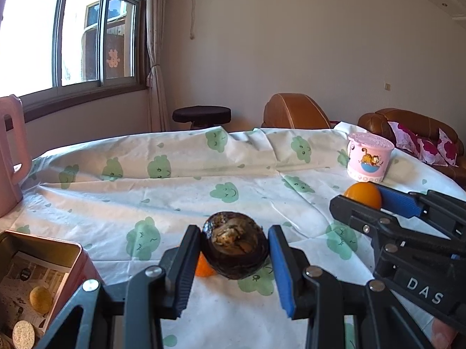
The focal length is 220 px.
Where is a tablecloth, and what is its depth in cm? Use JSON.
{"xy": [176, 196], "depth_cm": 32.1}
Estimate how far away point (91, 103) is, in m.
1.287
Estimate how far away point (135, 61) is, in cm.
184.9
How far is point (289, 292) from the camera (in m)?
0.071
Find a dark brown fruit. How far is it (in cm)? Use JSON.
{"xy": [235, 249], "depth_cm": 10.5}
